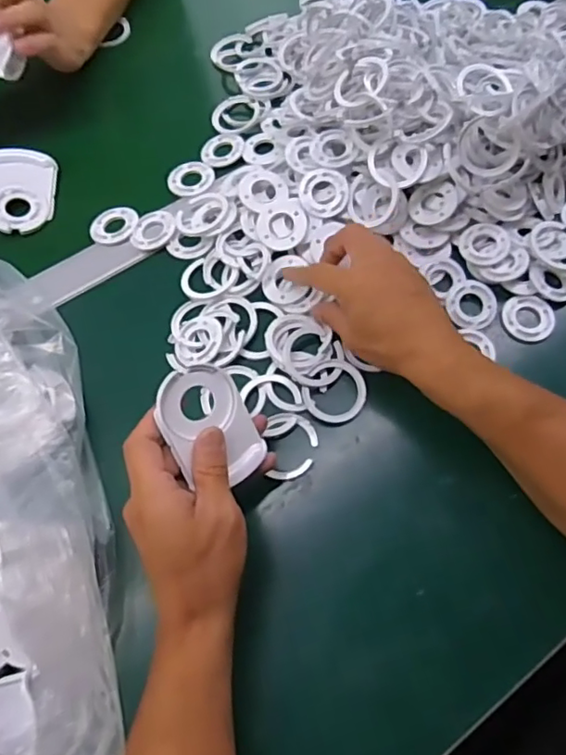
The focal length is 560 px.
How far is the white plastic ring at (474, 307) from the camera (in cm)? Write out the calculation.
Edges: (445, 304), (497, 304)
Physical size ≈ 4.5 cm
Size in the image = 497 - 445 = 52 px
Distance = focal length × physical size / size in the image = 560 × 4.5 / 52 = 48.5 cm
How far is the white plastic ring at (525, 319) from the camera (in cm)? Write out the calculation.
Edges: (501, 319), (555, 319)
Physical size ≈ 4.7 cm
Size in the image = 555 - 501 = 54 px
Distance = focal length × physical size / size in the image = 560 × 4.7 / 54 = 48.7 cm
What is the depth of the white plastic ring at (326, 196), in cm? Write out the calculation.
Edges: (297, 193), (348, 193)
Physical size ≈ 4.5 cm
Size in the image = 348 - 297 = 51 px
Distance = focal length × physical size / size in the image = 560 × 4.5 / 51 = 49.4 cm
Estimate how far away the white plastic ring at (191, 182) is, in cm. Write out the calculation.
Edges: (167, 179), (216, 179)
Physical size ≈ 4.8 cm
Size in the image = 216 - 167 = 49 px
Distance = focal length × physical size / size in the image = 560 × 4.8 / 49 = 54.9 cm
